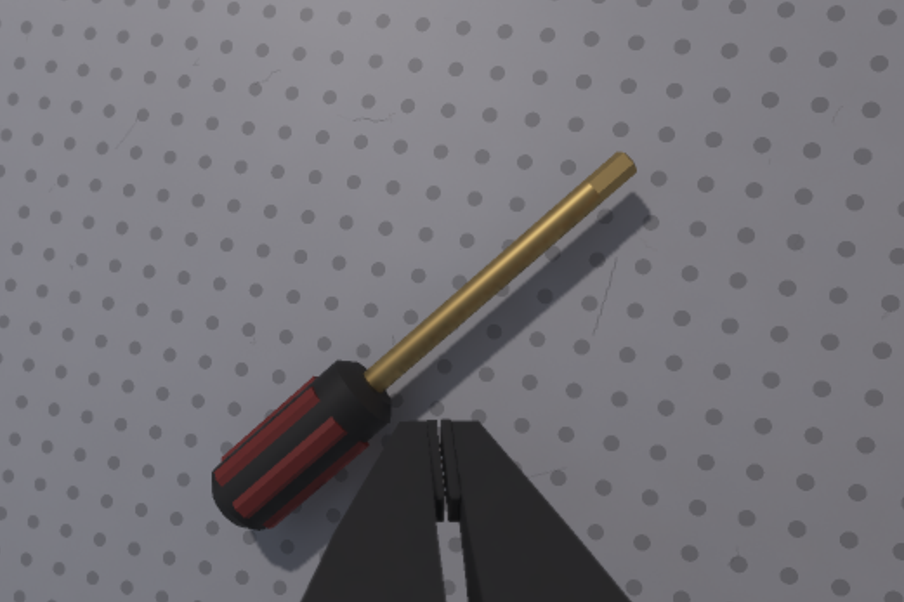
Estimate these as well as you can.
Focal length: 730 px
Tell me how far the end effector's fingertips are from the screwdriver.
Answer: The screwdriver lies roughly 22mm from the fingertips.
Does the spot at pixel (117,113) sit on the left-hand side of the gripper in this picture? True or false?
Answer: true
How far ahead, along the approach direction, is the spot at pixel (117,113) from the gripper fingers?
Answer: The remaining forward travel before the fingers are even with the spot at pixel (117,113) is 85mm.
